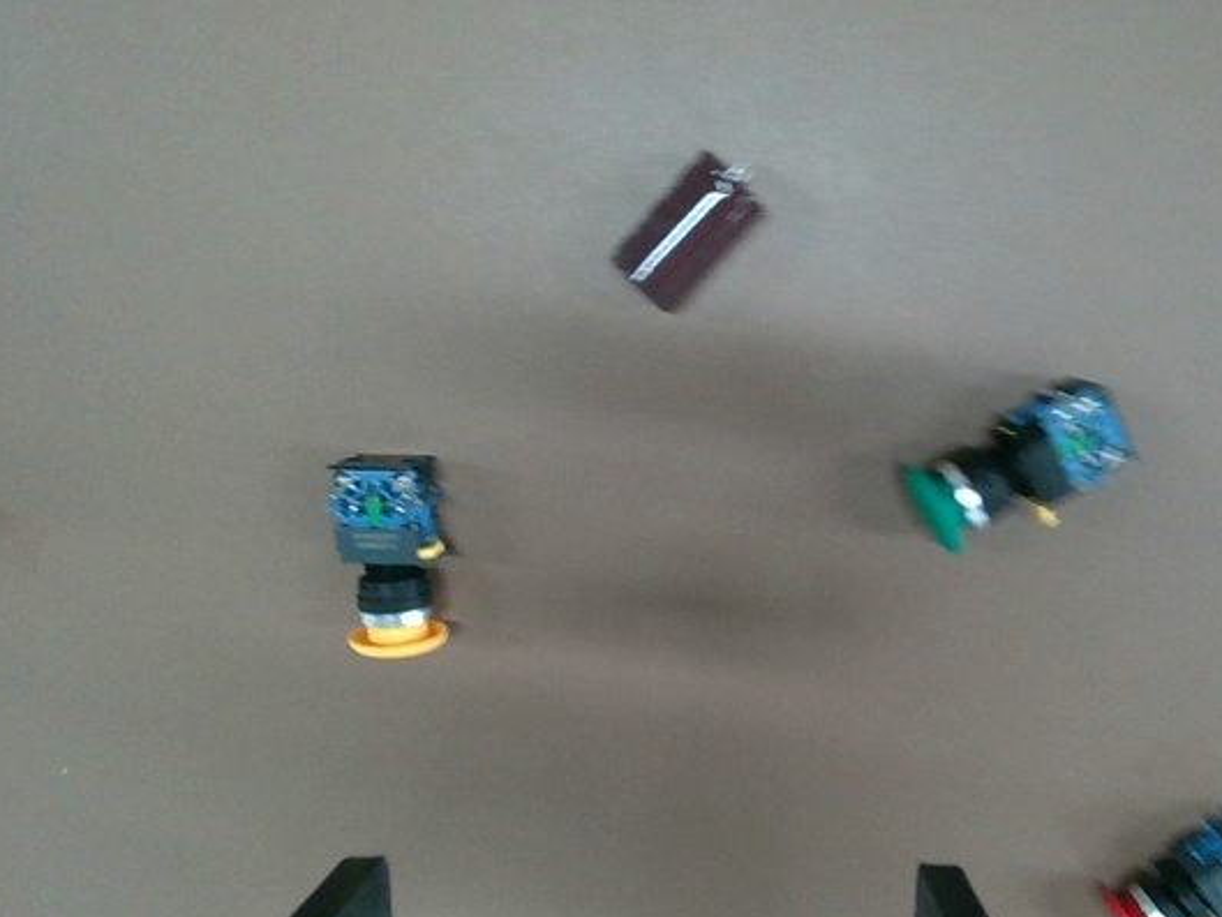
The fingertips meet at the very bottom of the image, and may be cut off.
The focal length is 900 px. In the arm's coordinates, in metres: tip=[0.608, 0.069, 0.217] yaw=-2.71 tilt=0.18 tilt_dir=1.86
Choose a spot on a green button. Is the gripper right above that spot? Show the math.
Green button: at (1015, 463)
Spot straight below the gripper: (701, 547)
Offset right in the image ≈ 0.120 m
Offset up in the image ≈ 0.039 m
Image right, in the arm's axes = (cos(yaw), sin(yaw)) = (cos(-2.71), sin(-2.71)) = (-0.908, -0.418)
Image up, in the arm's axes = (-sin(yaw), cos(yaw)) = (0.418, -0.908)
Move = offset right × image right + offset up × image up = 0.120 × (-0.908, -0.418) + 0.039 × (0.418, -0.908) = (-0.093, -0.086) m
Goal = tip + move = (0.608, 0.069) + (-0.093, -0.086) = (0.515, -0.017) m
Distance to move = √((-0.093)² + (-0.086)²) = 0.127 m
Lined up (within 0.02 m)? 0.127 ≥ 0.02, so no
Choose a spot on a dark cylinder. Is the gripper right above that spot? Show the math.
Dark cylinder: at (687, 232)
Spot straight below the gripper: (701, 547)
Offset right in the image ≈ -0.002 m
Offset up in the image ≈ 0.123 m
Image right, in the arm's axes = (cos(yaw), sin(yaw)) = (cos(-2.71), sin(-2.71)) = (-0.908, -0.418)
Image up, in the arm's axes = (-sin(yaw), cos(yaw)) = (0.418, -0.908)
Move = offset right × image right + offset up × image up = -0.002 × (-0.908, -0.418) + 0.123 × (0.418, -0.908) = (0.053, -0.111) m
Goal = tip + move = (0.608, 0.069) + (0.053, -0.111) = (0.661, -0.042) m
Distance to move = √(0.053² + (-0.111)²) = 0.123 m
Lined up (within 0.02 m)? 0.123 ≥ 0.02, so no
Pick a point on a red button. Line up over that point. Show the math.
Red button: at (1200, 878)
Spot straight below the gripper: (701, 547)
Offset right in the image ≈ 0.220 m
Offset up in the image ≈ -0.150 m
Image right, in the arm's axes = (cos(yaw), sin(yaw)) = (cos(-2.71), sin(-2.71)) = (-0.908, -0.418)
Image up, in the arm's axes = (-sin(yaw), cos(yaw)) = (0.418, -0.908)
Move = offset right × image right + offset up × image up = 0.220 × (-0.908, -0.418) + (-0.150) × (0.418, -0.908) = (-0.262, 0.044) m
Goal = tip + move = (0.608, 0.069) + (-0.262, 0.044) = (0.346, 0.113) m
Distance to move = √((-0.262)² + 0.044²) = 0.266 m
Lined up already (within 0.02 m)? 0.266 ≥ 0.02, so no
